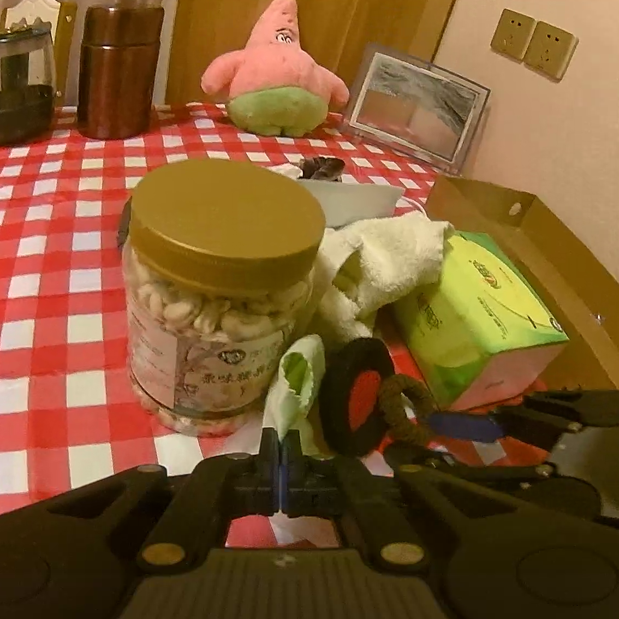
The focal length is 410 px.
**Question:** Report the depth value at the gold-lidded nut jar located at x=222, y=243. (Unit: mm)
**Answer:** 159

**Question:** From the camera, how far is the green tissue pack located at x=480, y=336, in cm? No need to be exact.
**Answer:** 24

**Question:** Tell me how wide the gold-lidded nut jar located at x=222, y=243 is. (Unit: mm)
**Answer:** 87

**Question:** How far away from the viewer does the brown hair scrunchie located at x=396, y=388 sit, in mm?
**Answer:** 260

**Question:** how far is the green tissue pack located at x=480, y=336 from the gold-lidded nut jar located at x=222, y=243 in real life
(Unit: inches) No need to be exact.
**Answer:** 7

